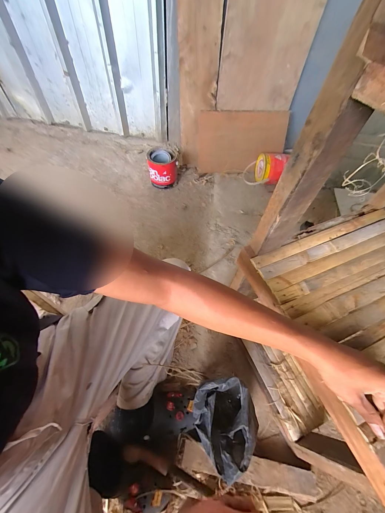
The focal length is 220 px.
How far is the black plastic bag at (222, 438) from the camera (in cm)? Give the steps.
Opposite edges: (207, 382), (231, 485)
Real size ≈ 27.0 cm
Apparent size = √((231 - 207)² + (485 - 382)²) = 106 px
Distance from the camera = focal length · real size / apparent size = 220 · 27.0 / 106 = 56.0 cm
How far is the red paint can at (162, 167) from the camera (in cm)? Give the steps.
Opposite edges: (162, 147), (162, 188)
Real size ≈ 22.3 cm
Apparent size = 188 - 147 = 41 px
Distance from the camera = focal length · real size / apparent size = 220 · 22.3 / 41 = 119.7 cm
